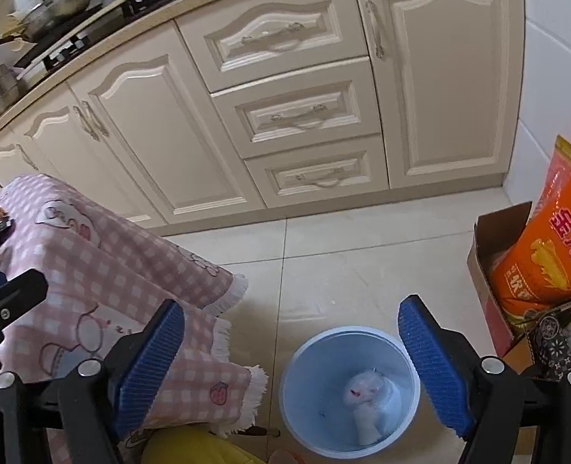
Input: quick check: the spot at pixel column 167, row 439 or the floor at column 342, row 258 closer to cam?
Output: That's the spot at pixel column 167, row 439.
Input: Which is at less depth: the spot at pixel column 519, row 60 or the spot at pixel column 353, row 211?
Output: It's the spot at pixel column 519, row 60.
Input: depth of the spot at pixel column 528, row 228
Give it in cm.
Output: Roughly 56.3 centimetres from the viewpoint.
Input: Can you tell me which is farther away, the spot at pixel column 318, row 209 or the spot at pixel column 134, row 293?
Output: Looks like the spot at pixel column 318, row 209.
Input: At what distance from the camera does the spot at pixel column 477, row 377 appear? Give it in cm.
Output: It's roughly 6.9 centimetres from the lens.
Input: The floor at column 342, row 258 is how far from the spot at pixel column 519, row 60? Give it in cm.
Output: Around 77.0 centimetres, point to point.
